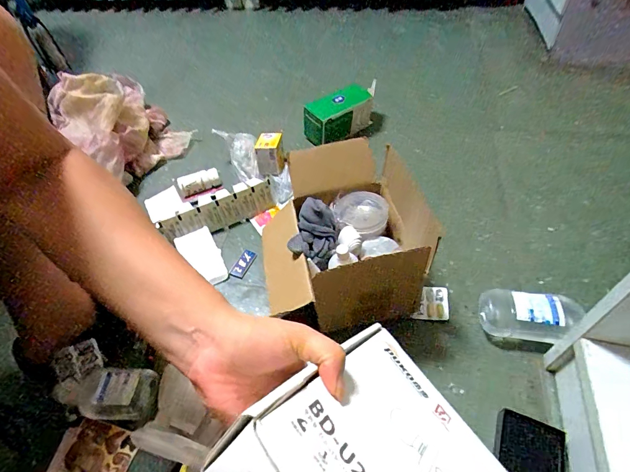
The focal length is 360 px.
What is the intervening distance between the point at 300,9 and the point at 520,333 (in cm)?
133.2

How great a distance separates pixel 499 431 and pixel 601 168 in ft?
1.281

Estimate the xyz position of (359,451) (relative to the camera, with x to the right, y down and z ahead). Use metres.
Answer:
(0.027, 0.131, 0.218)

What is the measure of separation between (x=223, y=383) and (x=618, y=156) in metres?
0.578

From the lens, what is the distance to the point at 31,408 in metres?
0.452

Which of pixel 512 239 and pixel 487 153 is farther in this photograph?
pixel 512 239

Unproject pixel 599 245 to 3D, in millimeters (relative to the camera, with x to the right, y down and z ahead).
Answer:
(454, 14, 571)

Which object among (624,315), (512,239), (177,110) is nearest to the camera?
(624,315)

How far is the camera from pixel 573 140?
0.469 m

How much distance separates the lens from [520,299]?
1.615 feet

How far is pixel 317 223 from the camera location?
1.749ft

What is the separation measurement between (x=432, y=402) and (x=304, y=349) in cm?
13.9

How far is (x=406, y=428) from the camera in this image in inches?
10.23

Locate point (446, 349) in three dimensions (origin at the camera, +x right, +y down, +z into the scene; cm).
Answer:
(18.6, 16.2, 50.8)

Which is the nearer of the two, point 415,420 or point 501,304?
point 415,420

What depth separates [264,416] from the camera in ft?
0.624

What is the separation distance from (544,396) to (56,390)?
2.063ft

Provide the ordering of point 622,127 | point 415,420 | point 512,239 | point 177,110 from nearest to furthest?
point 415,420
point 622,127
point 512,239
point 177,110

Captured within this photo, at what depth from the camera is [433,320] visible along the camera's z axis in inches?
20.88

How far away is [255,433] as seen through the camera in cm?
18.4

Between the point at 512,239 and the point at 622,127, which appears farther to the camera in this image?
the point at 512,239

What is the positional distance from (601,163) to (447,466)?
1.571 ft

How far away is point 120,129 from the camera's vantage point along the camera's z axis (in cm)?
76.4
